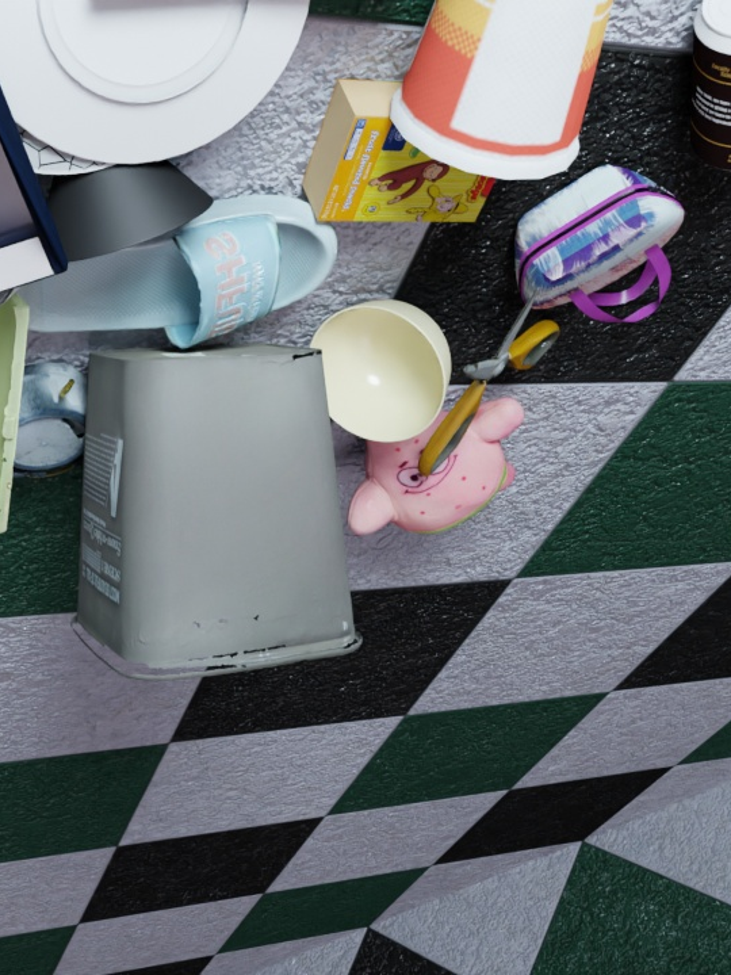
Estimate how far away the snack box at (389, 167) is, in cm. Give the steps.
Opposite edges: (302, 180), (495, 180)
Physical size ≈ 13.5 cm
Apparent size = 495 - 302 = 193 px
Focal length ≈ 1240 px
Depth = focal length × physical size / apparent size = 1240 × 13.5 / 193 = 86.7 cm
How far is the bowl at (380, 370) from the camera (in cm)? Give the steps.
Opposite edges: (381, 299), (381, 443)
Physical size ≈ 11.7 cm
Apparent size = 443 - 299 = 144 px
Depth = focal length × physical size / apparent size = 1240 × 11.7 / 144 = 100.8 cm
